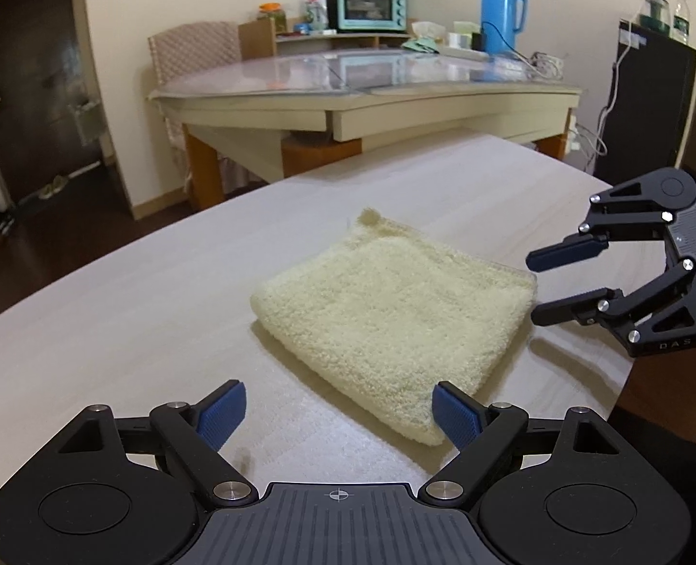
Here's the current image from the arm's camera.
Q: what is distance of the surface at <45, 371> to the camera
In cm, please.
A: 19.2 cm
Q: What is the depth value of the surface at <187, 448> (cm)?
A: 7.1 cm
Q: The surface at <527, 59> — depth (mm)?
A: 811 mm
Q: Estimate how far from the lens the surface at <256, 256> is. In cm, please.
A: 29.0 cm
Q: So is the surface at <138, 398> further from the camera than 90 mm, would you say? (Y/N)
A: Y
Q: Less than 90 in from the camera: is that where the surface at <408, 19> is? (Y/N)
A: Y
